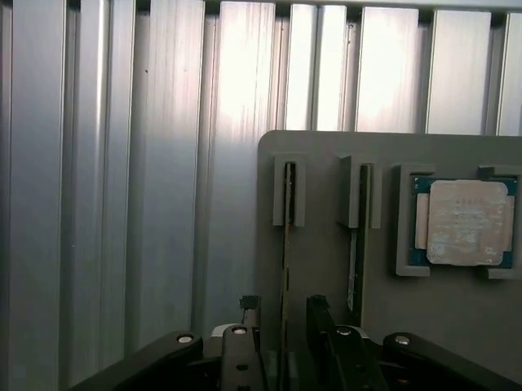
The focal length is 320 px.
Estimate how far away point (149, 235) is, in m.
0.186
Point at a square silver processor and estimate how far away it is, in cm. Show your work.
Location: (468, 212)
Edge pixels: (469, 180), (469, 265)
Size in the image = 265 - 180 = 85 px
Actual size ≈ 4.4 cm
Depth = focal length · actual size / size in the image = 320 · 4.4 / 85 = 16.6 cm
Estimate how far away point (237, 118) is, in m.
0.182
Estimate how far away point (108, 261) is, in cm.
18.8
